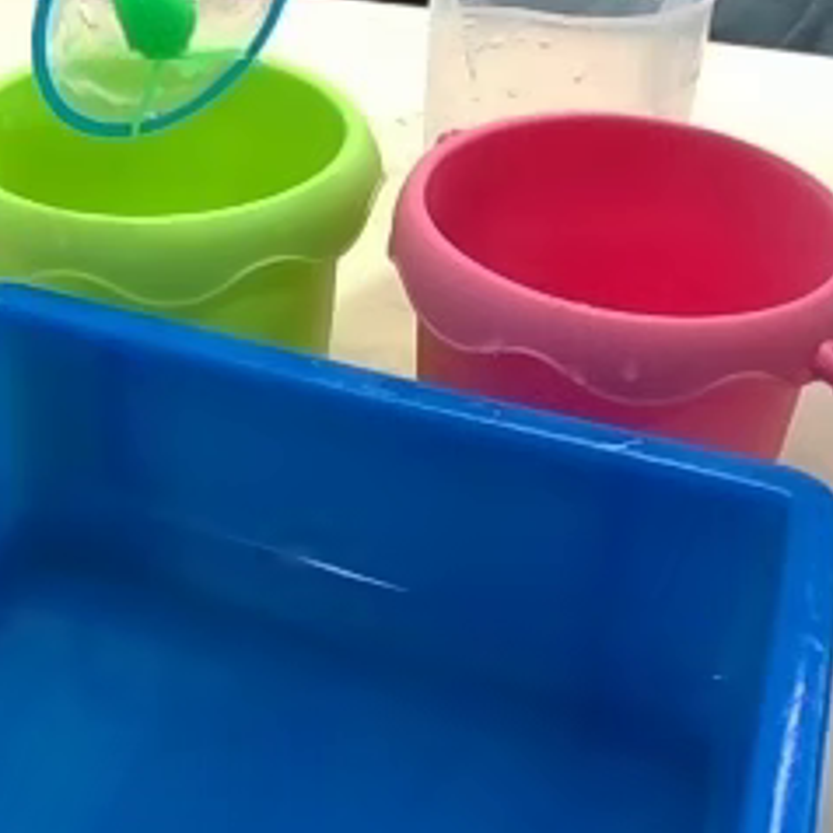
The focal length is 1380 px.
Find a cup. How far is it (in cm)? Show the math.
Location: (551, 54)
Endpoints: (432, 31), (708, 31)
Span in pixels = 708 − 432 = 276 px
Actual span ≈ 7.5 cm
Distance = focal length × actual span / span in pixels = 1380 × 7.5 / 276 = 37.5 cm
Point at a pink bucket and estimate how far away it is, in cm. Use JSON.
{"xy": [621, 271], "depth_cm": 37.4}
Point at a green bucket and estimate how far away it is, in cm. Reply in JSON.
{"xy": [215, 218], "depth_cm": 31.9}
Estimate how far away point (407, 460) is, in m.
0.284
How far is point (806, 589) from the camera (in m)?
0.236
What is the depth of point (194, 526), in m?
0.312
